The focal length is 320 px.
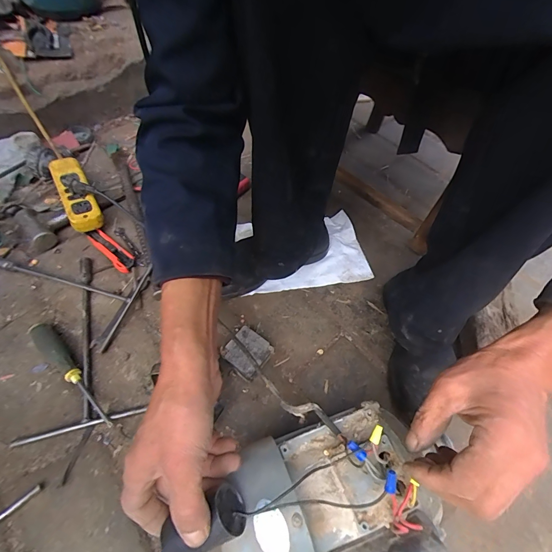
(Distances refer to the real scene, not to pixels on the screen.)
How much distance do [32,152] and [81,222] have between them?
24.9cm

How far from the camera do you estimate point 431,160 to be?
33.69 inches

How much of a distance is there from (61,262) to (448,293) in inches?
25.88

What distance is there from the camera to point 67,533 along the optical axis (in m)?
0.383

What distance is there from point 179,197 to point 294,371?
1.091ft

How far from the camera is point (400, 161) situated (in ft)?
2.824

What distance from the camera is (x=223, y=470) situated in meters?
0.282

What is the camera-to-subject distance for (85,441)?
0.437m

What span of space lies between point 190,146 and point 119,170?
56.8 centimetres

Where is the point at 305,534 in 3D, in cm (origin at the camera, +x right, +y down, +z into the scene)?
(2.4, 21.7, 26.6)

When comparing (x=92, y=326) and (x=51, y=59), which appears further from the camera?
(x=51, y=59)

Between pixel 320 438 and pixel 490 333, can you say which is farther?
pixel 490 333

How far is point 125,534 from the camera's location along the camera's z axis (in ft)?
1.254

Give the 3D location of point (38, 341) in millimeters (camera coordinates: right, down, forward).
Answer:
(-362, 100, 485)

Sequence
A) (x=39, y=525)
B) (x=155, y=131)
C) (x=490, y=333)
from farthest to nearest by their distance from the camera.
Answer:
(x=490, y=333) > (x=39, y=525) > (x=155, y=131)

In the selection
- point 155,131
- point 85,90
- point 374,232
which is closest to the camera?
point 155,131

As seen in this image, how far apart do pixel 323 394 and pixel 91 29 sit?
1.035m

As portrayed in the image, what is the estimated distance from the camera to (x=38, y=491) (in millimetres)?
402

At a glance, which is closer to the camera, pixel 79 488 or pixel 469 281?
pixel 469 281

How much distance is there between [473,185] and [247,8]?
0.238 meters

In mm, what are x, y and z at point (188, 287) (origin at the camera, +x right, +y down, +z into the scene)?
(-77, 10, 277)

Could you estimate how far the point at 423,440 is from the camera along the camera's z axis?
0.870 ft

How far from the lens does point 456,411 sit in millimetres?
254
